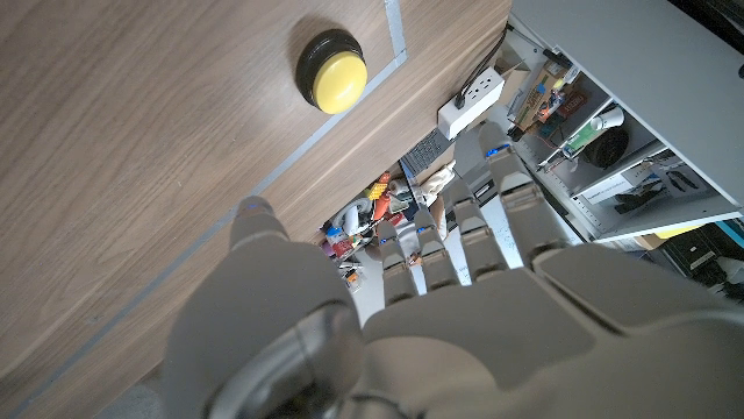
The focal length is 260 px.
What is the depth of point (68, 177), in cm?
23.7
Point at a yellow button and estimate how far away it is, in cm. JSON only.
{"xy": [340, 83], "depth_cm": 29.7}
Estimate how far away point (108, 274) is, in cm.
35.6
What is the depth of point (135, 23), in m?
0.19
